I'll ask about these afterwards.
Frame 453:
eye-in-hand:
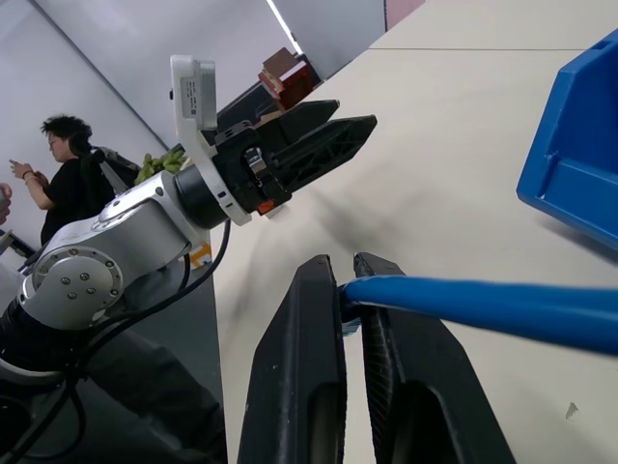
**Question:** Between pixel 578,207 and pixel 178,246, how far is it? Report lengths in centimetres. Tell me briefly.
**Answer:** I'd say 22.8cm.

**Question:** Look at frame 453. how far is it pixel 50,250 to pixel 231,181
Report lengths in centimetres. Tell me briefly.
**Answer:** Around 11.9cm.

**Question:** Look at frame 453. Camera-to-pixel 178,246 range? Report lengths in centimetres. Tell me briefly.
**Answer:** That's 26.1cm.

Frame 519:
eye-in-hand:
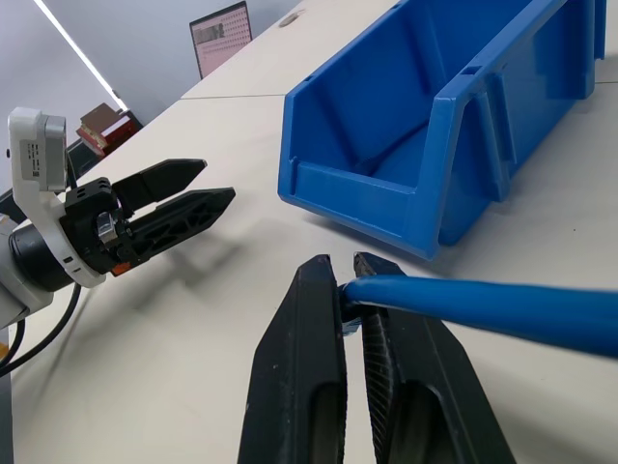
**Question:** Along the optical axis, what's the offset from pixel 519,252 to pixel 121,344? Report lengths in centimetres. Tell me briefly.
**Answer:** About 8.5cm further away.

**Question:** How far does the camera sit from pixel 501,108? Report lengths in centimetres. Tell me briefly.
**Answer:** The camera is 15.6cm from pixel 501,108.

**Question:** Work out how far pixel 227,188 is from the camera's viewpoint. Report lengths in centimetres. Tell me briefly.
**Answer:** Estimated at 25.3cm.

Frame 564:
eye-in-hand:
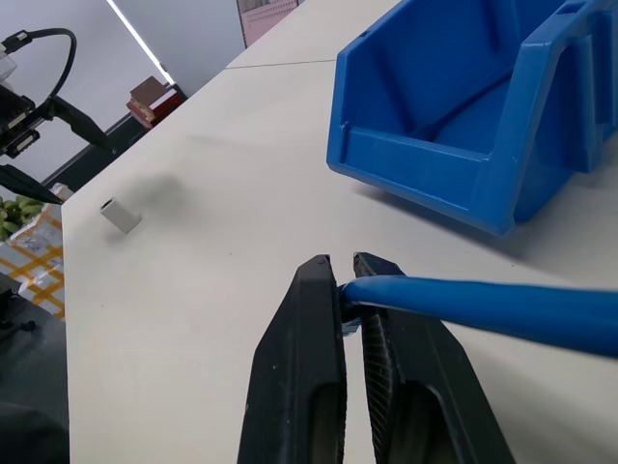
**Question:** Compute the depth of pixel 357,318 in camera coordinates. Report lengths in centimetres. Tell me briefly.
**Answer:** 8.3cm, roughly.

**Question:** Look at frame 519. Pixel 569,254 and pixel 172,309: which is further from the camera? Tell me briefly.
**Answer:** Pixel 172,309.

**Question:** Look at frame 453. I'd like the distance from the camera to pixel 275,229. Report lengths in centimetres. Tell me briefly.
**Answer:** 38.7cm.

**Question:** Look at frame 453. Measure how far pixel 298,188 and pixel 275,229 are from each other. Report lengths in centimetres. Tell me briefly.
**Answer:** The distance is about 13.3cm.

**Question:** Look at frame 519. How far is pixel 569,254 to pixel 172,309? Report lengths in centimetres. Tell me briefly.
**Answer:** Straight line: 22.7cm.

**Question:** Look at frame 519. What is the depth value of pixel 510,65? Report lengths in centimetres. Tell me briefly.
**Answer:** The camera is 15.9cm from pixel 510,65.

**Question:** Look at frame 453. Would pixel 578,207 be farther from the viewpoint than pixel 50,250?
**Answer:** no

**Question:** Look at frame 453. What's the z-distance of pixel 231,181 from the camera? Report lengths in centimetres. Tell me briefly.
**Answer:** Depth: 24.5cm.

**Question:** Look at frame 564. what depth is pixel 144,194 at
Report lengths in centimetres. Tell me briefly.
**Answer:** The depth is 43.7cm.

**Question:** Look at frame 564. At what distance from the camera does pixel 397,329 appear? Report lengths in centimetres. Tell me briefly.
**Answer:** About 6.7cm from the camera.

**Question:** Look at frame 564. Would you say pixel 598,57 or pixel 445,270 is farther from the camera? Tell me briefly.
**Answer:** Pixel 445,270 sits farther back.

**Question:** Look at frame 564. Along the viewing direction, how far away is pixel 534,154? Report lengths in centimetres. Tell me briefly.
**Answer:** Pixel 534,154 sits about 14.1cm away.

